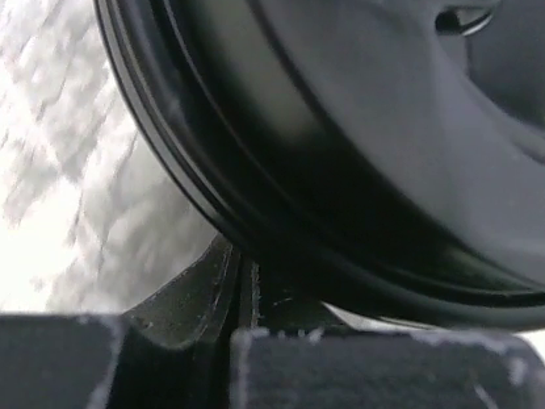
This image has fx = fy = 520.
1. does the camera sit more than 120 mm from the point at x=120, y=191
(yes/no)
Yes.
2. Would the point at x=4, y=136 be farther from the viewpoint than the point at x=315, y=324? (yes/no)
Yes.
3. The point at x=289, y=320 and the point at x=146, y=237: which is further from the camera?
The point at x=146, y=237.
